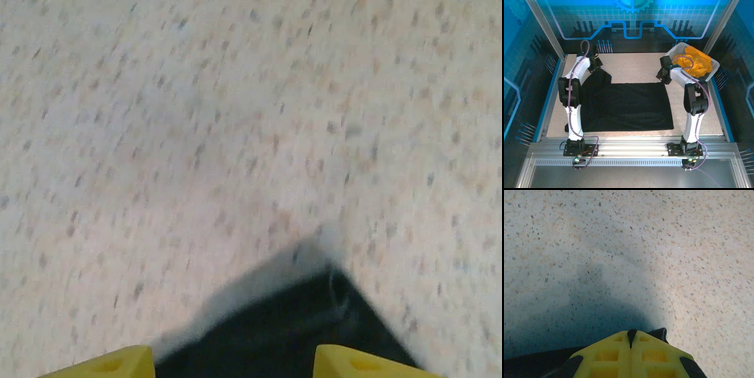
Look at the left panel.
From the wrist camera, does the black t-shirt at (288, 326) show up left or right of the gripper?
Hmm, right.
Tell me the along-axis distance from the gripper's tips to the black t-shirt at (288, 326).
Approximately 1.7 in.
